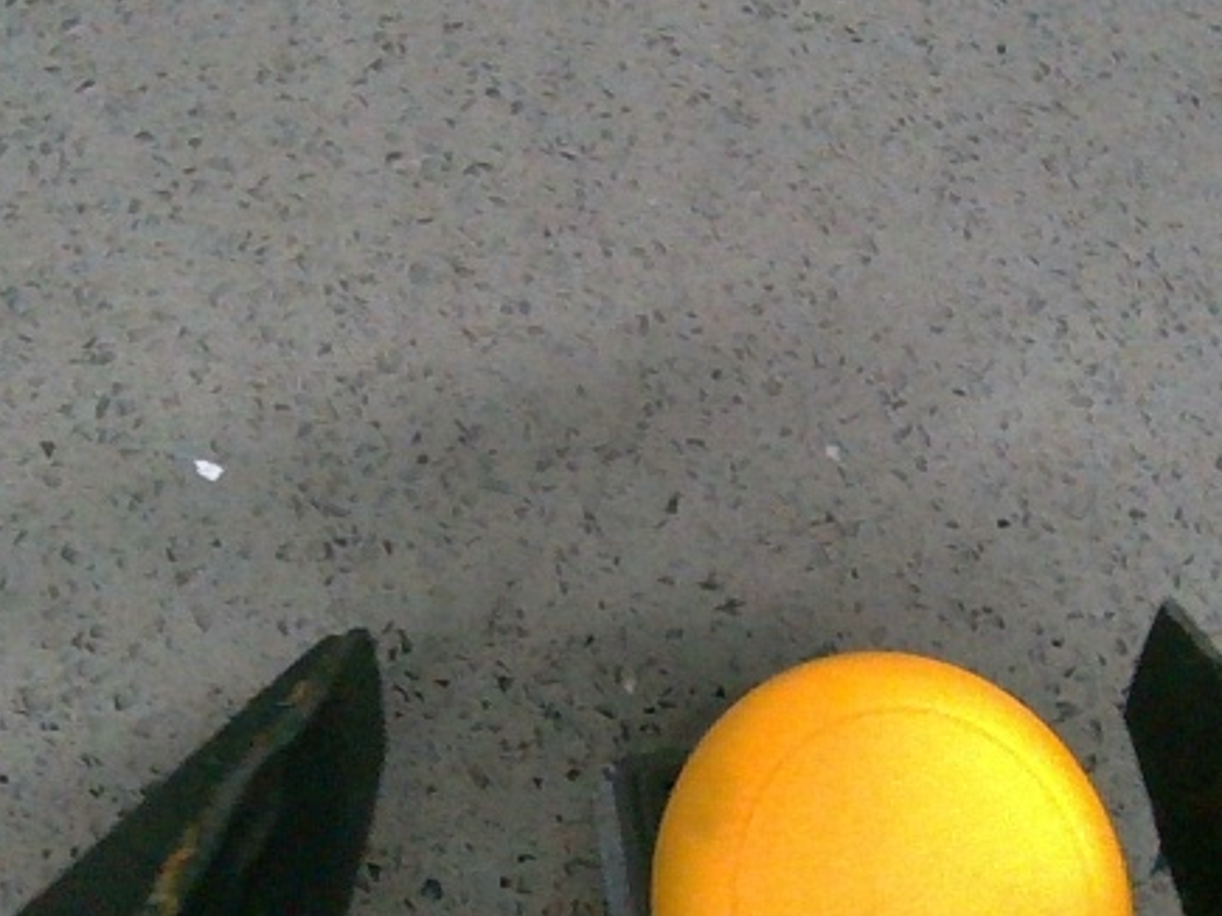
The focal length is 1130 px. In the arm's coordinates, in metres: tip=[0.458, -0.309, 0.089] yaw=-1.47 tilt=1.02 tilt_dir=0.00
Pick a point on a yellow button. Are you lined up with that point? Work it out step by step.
Yellow button: at (894, 897)
Where the gripper would land if lowered straight down: (634, 763)
Offset right in the picture ≈ 0.010 m
Offset up in the picture ≈ -0.021 m
Picture right, in the arm's axes = (cos(yaw), sin(yaw)) = (cos(-1.47), sin(-1.47)) = (0.101, -0.995)
Picture up, in the arm's axes = (-sin(yaw), cos(yaw)) = (0.995, 0.101)
Move = offset right · picture right + offset up · picture up = 0.010 · (0.101, -0.995) + (-0.021) · (0.995, 0.101) = (-0.020, -0.012) m
New position = tip + move = (0.458, -0.309) + (-0.020, -0.012) = (0.438, -0.321) m
Distance to move = √((-0.020)² + (-0.012)²) = 0.023 m
Lined up (within 0.02 m)? 0.023 ≥ 0.02, so no
